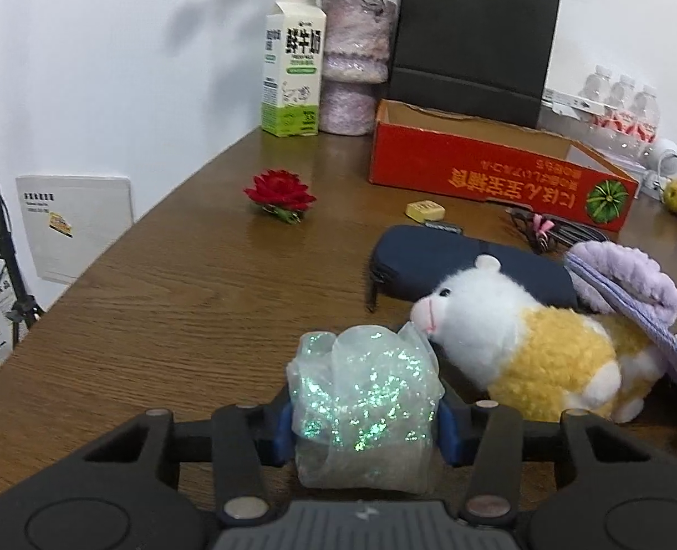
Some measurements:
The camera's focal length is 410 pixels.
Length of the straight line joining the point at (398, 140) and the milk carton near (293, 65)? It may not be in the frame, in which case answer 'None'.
26 centimetres
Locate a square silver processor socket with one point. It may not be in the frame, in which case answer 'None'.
None
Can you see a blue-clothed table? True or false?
False
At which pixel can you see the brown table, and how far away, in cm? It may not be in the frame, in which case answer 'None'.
(176, 304), 24 centimetres
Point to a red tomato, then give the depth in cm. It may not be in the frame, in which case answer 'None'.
None
